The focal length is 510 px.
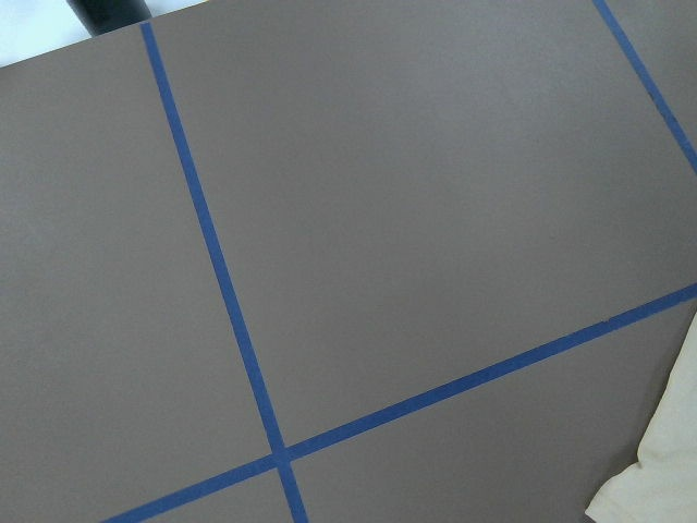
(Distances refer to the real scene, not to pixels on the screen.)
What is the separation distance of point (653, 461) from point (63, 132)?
1.750ft

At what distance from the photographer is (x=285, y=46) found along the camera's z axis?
455 millimetres

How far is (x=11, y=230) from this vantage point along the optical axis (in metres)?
0.41

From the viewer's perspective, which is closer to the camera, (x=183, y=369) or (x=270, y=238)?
(x=183, y=369)

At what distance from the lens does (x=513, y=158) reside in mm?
427

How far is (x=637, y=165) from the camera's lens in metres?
0.43

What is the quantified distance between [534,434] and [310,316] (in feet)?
0.61

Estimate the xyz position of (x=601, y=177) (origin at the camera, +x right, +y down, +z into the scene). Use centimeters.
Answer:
(21.1, -7.3, 42.3)

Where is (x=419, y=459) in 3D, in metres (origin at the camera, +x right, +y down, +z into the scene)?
(0.051, 0.142, 0.369)

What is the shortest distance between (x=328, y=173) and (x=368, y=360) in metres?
0.16

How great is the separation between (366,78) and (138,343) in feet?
0.96

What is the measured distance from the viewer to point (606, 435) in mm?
372

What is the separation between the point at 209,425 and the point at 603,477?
0.29m

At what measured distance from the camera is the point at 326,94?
0.44 meters

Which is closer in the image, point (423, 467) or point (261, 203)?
point (423, 467)

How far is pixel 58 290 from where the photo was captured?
1.314 feet

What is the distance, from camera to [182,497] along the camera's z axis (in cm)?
36.2

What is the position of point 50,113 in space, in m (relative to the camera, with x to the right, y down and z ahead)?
(-0.259, -0.131, 0.439)

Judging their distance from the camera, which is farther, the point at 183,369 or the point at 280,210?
the point at 280,210

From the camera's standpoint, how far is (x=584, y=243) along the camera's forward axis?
409mm

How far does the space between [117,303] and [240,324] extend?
0.325 ft
